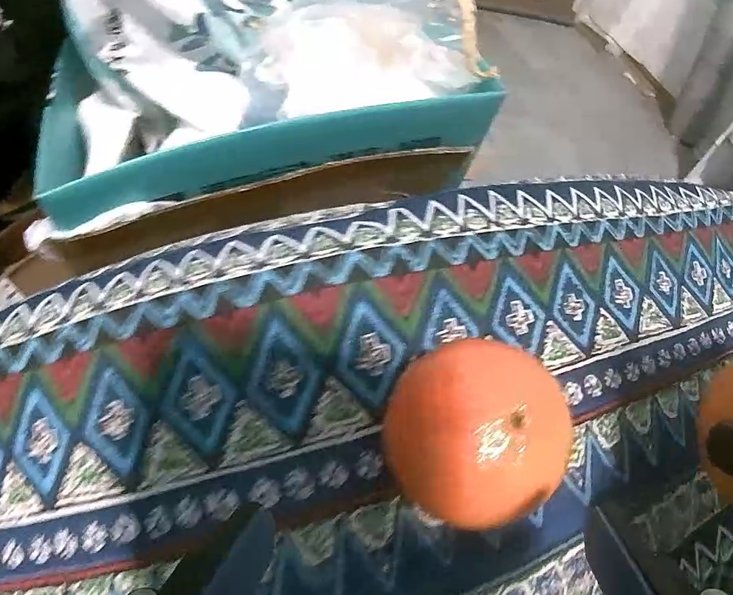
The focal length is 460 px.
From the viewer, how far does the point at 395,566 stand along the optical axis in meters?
0.15

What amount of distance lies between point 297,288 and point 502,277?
9.4cm

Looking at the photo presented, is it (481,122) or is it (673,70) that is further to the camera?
(673,70)

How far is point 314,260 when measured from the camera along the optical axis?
0.18 metres

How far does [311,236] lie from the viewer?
19.1 centimetres

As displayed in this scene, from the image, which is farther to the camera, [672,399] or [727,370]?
[672,399]

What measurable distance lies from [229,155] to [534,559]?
280mm

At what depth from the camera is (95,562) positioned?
12.8 cm

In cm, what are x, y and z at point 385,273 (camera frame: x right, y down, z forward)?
(0.8, -1.0, 18.8)

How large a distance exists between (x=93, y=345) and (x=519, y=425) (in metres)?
0.16

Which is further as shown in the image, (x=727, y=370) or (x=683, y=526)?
(x=683, y=526)

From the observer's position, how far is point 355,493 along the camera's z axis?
160mm

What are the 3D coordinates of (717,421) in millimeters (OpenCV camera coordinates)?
(130, 41, 127)

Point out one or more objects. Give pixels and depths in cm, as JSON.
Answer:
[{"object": "teal box", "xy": [283, 145], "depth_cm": 28.6}, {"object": "brighter orange", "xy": [478, 432], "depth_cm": 12.3}]

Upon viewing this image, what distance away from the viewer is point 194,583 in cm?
7.1

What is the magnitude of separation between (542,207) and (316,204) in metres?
0.18

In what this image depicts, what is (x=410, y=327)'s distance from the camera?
0.610 feet

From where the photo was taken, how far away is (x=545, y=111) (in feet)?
3.18
